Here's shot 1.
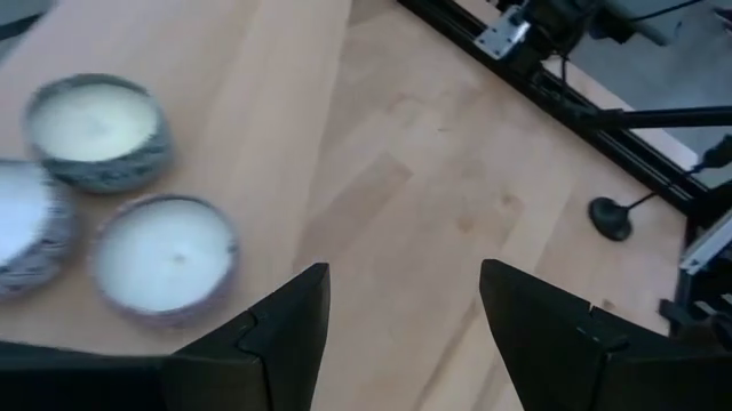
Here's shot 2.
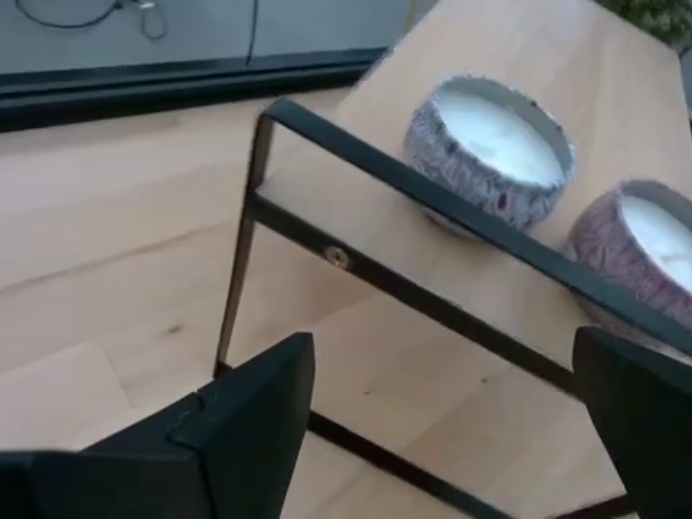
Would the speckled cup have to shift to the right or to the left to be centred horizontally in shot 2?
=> Left.
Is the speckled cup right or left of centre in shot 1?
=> Left.
